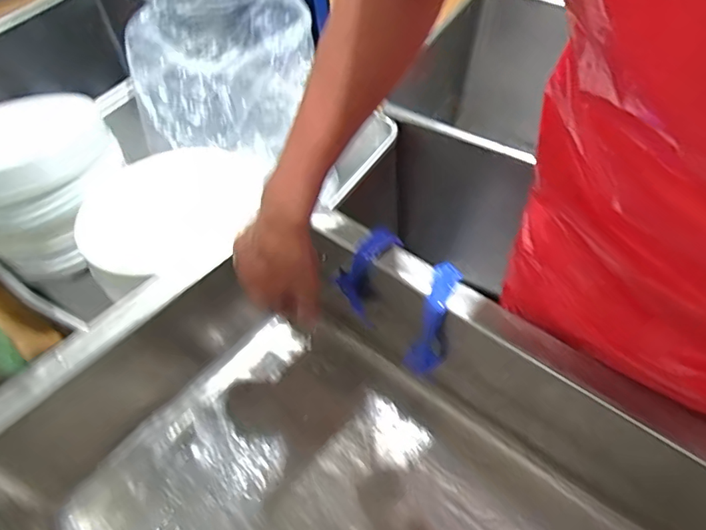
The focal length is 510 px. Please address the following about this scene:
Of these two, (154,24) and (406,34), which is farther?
(154,24)

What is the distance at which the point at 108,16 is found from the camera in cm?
187.7

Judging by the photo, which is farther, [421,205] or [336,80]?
[421,205]

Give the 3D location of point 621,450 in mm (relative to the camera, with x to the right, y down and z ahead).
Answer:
(317, 219, 604)

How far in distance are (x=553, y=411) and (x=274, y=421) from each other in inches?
14.00

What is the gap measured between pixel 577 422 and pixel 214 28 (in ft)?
3.756

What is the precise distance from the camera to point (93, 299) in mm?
997

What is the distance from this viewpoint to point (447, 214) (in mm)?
1375

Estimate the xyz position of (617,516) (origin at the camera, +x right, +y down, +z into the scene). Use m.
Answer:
(0.293, 0.279, 0.568)

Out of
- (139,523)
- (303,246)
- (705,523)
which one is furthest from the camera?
(139,523)

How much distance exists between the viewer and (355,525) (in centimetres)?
58.8

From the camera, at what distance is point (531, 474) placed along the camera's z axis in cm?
61.1

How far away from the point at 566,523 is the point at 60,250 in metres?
0.895

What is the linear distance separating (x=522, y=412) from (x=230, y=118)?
88.9cm

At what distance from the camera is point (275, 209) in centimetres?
46.8

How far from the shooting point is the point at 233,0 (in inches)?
47.59

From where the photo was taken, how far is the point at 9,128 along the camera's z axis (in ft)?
3.367

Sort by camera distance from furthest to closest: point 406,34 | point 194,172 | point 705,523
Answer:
point 194,172 > point 705,523 > point 406,34

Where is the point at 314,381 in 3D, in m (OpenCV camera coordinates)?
(-0.052, 0.159, 0.698)

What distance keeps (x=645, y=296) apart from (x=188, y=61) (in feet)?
3.809

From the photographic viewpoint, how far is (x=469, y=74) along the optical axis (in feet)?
4.896

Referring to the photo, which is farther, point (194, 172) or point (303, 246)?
point (194, 172)

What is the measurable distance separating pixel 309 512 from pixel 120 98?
1.073 meters
